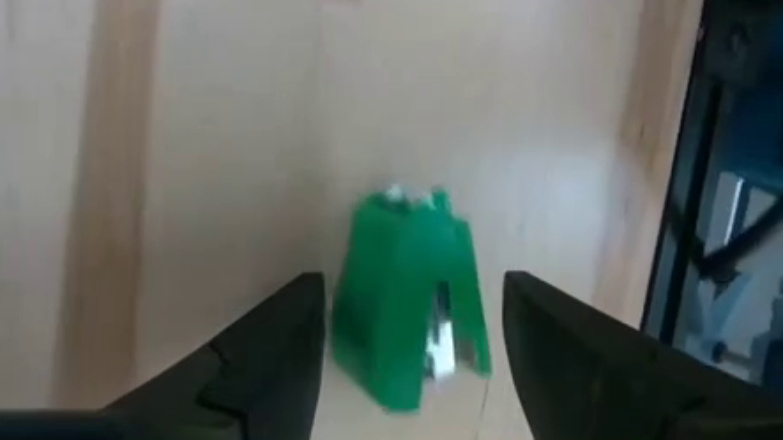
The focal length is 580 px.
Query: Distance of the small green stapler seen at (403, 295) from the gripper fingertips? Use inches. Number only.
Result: 0.2
